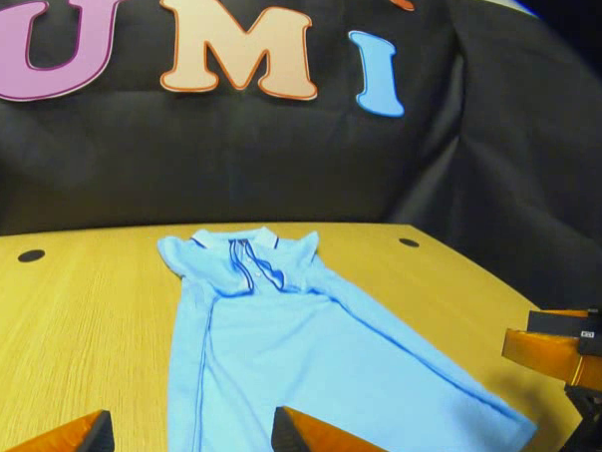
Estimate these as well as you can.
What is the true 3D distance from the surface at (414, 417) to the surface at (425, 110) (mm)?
858
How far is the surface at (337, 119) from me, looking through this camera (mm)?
709
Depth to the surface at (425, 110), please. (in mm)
825
